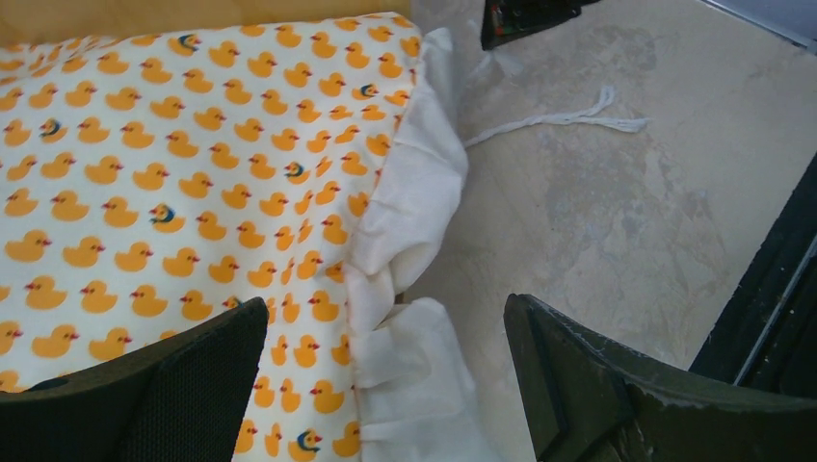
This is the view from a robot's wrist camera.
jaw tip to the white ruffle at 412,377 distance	9 centimeters
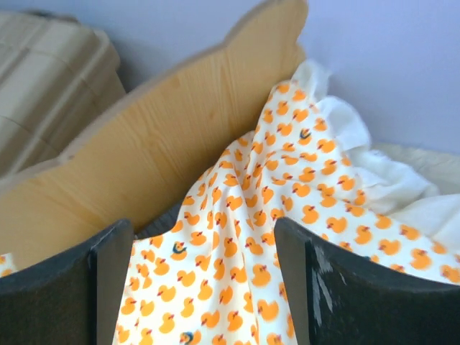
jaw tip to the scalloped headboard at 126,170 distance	16 centimeters
